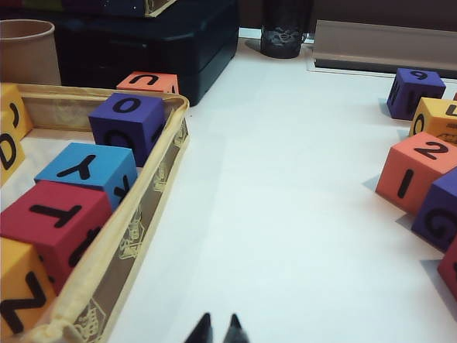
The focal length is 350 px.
Q: Which side would I find the purple block near (x=414, y=84) on relative to my fingers, left or right?
A: right
Q: Of the fabric-edged tray near (x=67, y=341) and the yellow block near (x=446, y=119), which is nearer to your fingertips?
A: the fabric-edged tray
Q: Tool tip moves 9 inches along its heading. Still short of the purple block near (x=414, y=84) afterwards? Yes or no?
A: yes
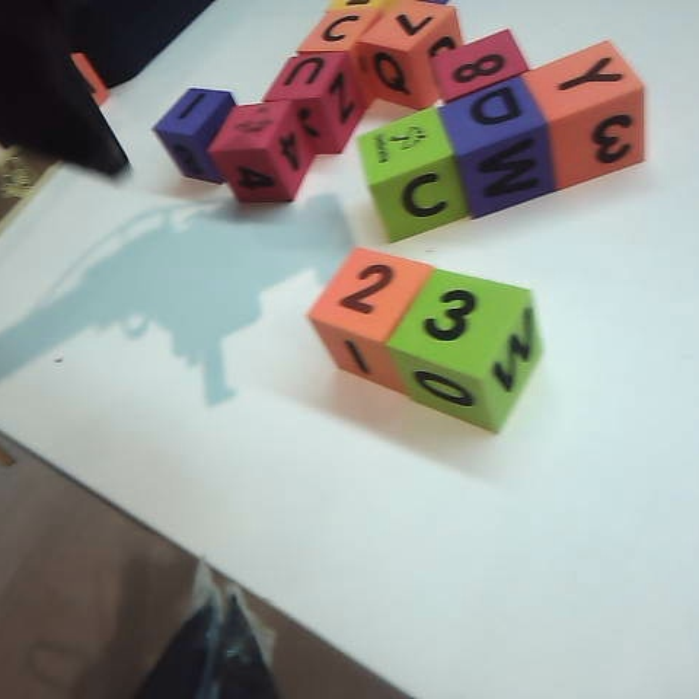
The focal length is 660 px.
Q: Which side would I find the lime-green cube near (x=408, y=156) on relative to my fingers, left or right?
A: right
Q: Tool tip moves 6 inches along its heading. Still short of the purple block near (x=498, y=130) afterwards? Yes or no?
A: yes
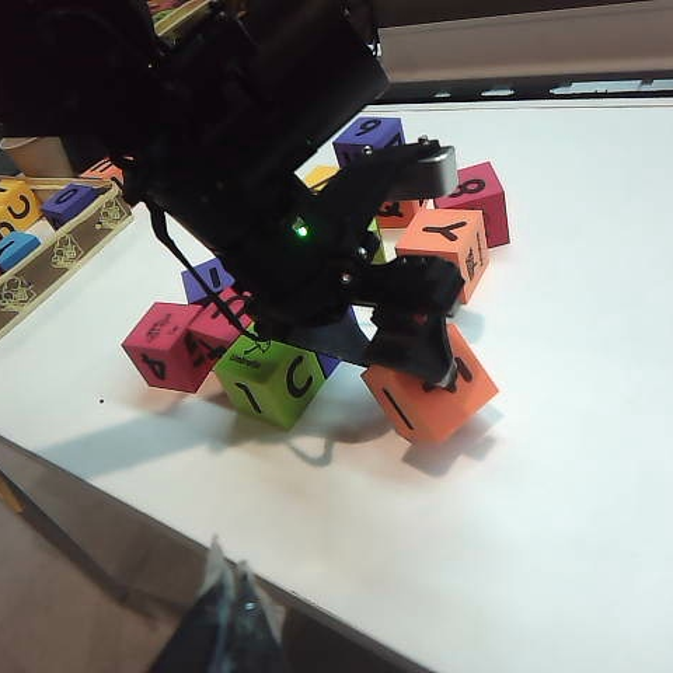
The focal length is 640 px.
Q: Tool tip moves 20 inches along its heading. Still short of the lime-green cube near (x=272, y=379) afterwards? Yes or no?
A: no
